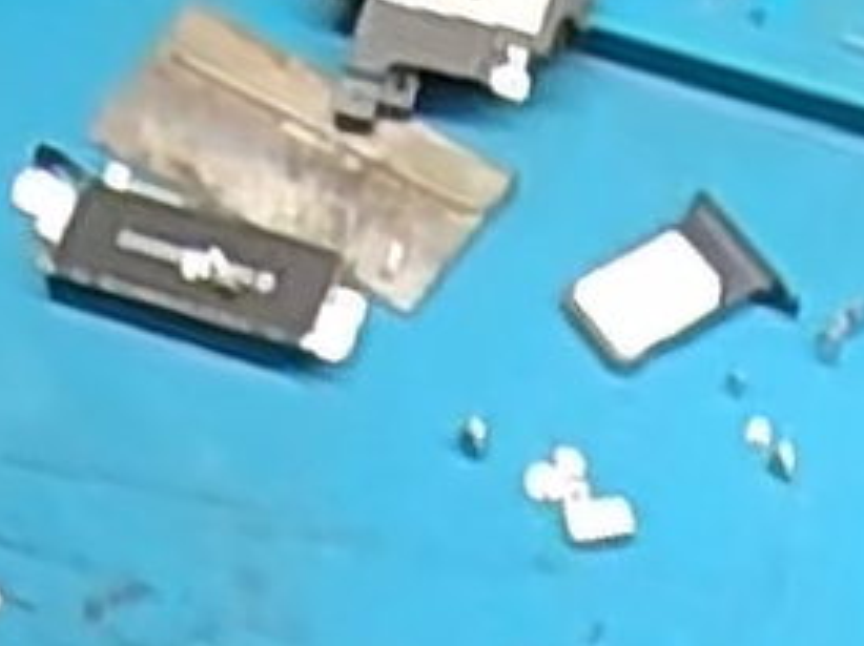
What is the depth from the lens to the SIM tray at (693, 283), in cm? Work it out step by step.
Edge pixels: (595, 353), (753, 244)
Actual size parallel to the image plane: about 1.8 cm
Size in the image = sqrt((753 - 595)^2 + (353 - 244)^2) = 192 px
Focal length: about 2510 px
Depth = focal length * actual size / size in the image = 2510 * 1.8 / 192 = 23.5 cm
